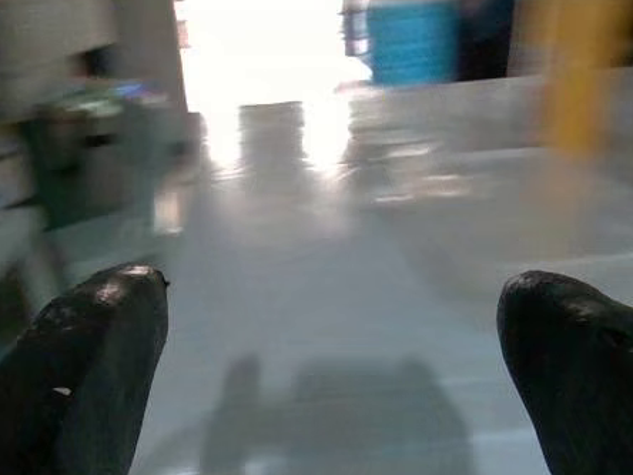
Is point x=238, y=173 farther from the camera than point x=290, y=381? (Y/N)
Y
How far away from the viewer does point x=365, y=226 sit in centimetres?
38.3cm
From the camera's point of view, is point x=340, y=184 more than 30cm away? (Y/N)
Y
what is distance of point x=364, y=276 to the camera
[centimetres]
32.5cm
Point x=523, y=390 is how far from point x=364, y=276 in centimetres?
23.0cm
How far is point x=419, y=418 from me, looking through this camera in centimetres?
23.0cm
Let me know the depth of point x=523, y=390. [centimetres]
9.5cm
